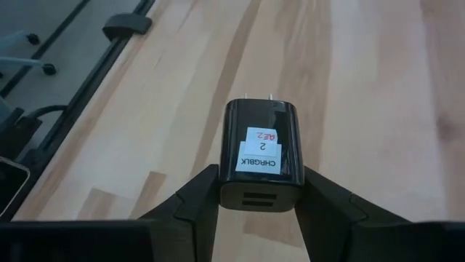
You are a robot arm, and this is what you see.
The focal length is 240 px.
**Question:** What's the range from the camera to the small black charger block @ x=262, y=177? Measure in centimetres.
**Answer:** 7.9 centimetres

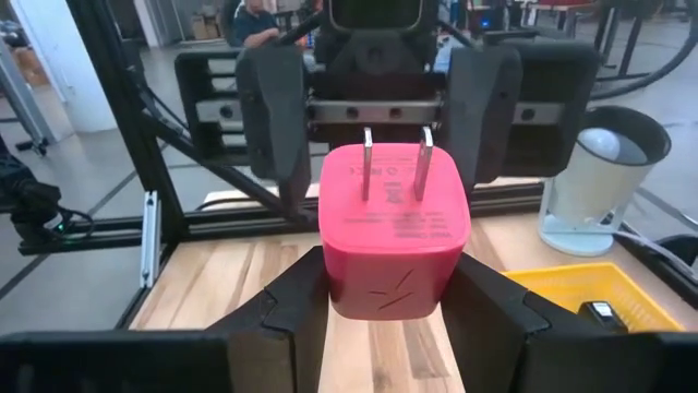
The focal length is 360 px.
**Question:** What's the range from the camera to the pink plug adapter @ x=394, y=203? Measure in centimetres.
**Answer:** 8.1 centimetres

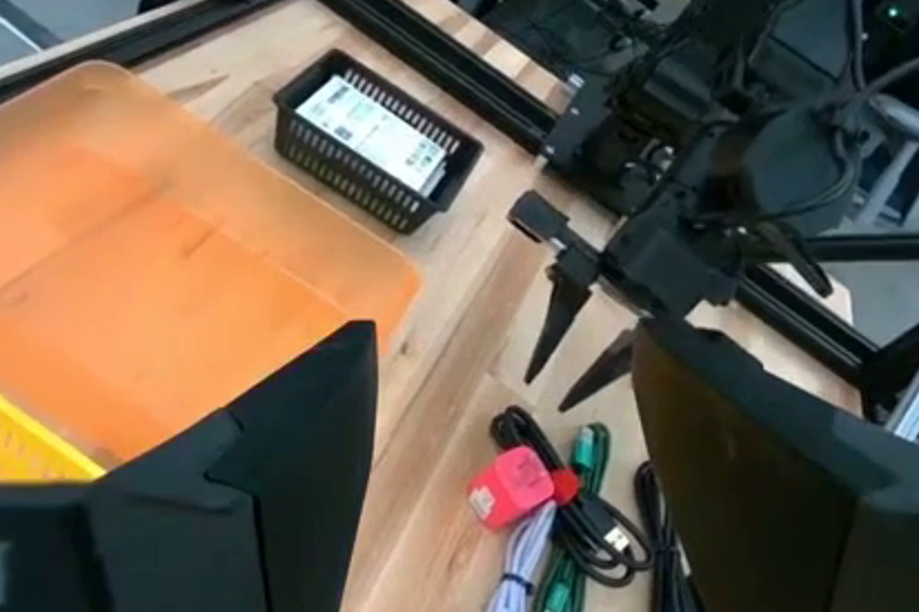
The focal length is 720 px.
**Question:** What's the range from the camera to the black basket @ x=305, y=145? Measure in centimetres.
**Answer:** 55.8 centimetres

